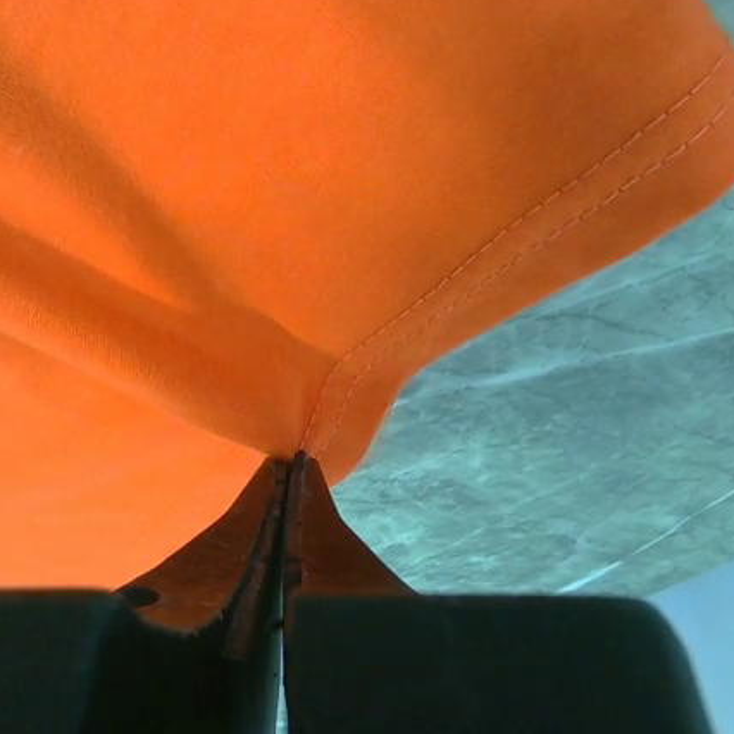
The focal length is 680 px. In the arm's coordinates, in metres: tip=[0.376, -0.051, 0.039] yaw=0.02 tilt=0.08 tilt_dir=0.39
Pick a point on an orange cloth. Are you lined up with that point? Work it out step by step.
Orange cloth: at (104, 242)
Going straight down, the gripper lands at: (288, 433)
Offset right in the picture ≈ -0.032 m
Offset up in the picture ≈ 0.050 m
Picture right, in the arm's axes = (cos(yaw), sin(yaw)) = (cos(0.02), sin(0.02)) = (1.000, 0.020)
Picture up, in the arm's axes = (-sin(yaw), cos(yaw)) = (-0.020, 1.000)
Move = offset right * picture right + offset up * picture up = -0.032 * (1.000, 0.020) + 0.050 * (-0.020, 1.000) = (-0.033, 0.049) m
New position = tip + move = (0.376, -0.051) + (-0.033, 0.049) = (0.343, -0.002) m
Distance to move = sqrt((-0.033)^2 + 0.049^2) = 0.059 m
Lined up (within 0.02 m)? 0.059 >= 0.02, so no
